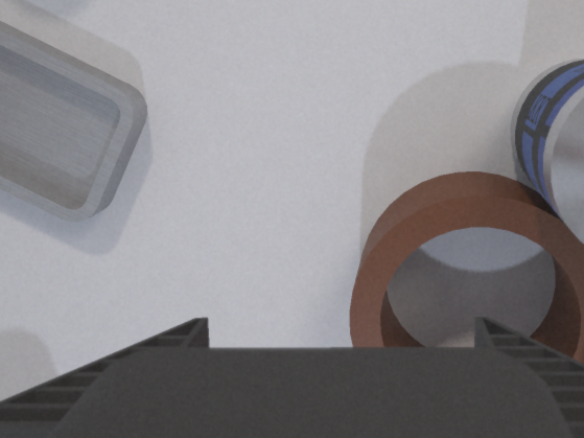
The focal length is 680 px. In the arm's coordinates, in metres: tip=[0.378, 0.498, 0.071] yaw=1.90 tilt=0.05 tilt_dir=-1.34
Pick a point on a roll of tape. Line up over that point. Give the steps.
Roll of tape: at (484, 206)
Where the gripper would land: (374, 210)
Gap right in the picture ≈ 0.044 m
Gap up in the picture ≈ 0.015 m
Picture right, in the arm's axes = (cos(yaw), sin(yaw)) = (cos(1.90), sin(1.90)) = (-0.323, 0.946)
Picture up, in the arm's axes = (-sin(yaw), cos(yaw)) = (-0.946, -0.323)
Move = gap right × picture right + gap up × picture up = 0.044 × (-0.323, 0.946) + 0.015 × (-0.946, -0.323) = (-0.028, 0.037) m
Target = tip + move = (0.378, 0.498) + (-0.028, 0.037) = (0.350, 0.535) m
Length of the move = √((-0.028)² + 0.037²) = 0.046 m
Lined up before the move (within 0.02 m)? 0.046 ≥ 0.02, so no
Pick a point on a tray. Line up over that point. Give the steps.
Tray: at (57, 125)
Where the gripper would land: (374, 210)
Gap right in the picture ≈ -0.142 m
Gap up in the picture ≈ 0.039 m
Picture right, in the arm's axes = (cos(yaw), sin(yaw)) = (cos(1.90), sin(1.90)) = (-0.323, 0.946)
Picture up, in the arm's axes = (-sin(yaw), cos(yaw)) = (-0.946, -0.323)
Move = gap right × picture right + gap up × picture up = -0.142 × (-0.323, 0.946) + 0.039 × (-0.946, -0.323) = (0.009, -0.147) m
Target = tip + move = (0.378, 0.498) + (0.009, -0.147) = (0.387, 0.351) m
Length of the move = √(0.009² + (-0.147)²) = 0.147 m
Lined up before the move (within 0.02 m)? 0.147 ≥ 0.02, so no
